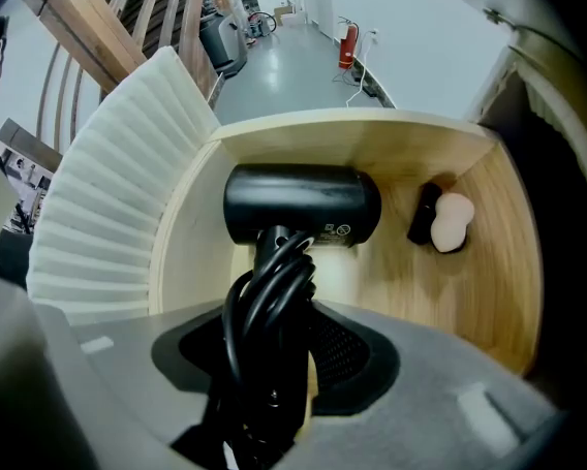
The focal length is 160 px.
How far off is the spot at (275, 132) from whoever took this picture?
approx. 3.8 in

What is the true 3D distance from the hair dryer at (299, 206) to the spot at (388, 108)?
approx. 3.8 in

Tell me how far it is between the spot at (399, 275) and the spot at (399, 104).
approx. 43.3 in

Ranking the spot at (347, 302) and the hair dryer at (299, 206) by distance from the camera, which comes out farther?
the spot at (347, 302)

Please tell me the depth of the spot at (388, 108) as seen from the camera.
approx. 3.3 in

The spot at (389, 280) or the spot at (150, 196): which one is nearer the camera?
the spot at (150, 196)

